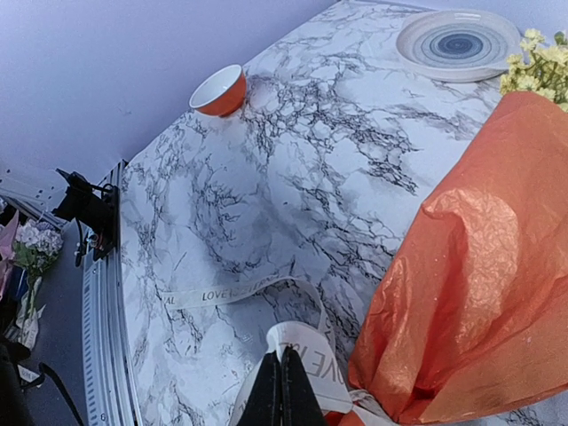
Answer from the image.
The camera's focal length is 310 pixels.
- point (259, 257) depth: 324 mm
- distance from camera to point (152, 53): 609 mm
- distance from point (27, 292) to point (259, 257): 775 mm
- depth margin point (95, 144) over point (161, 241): 242 mm
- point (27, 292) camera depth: 641 mm
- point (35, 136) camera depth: 586 mm
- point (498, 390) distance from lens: 110 mm
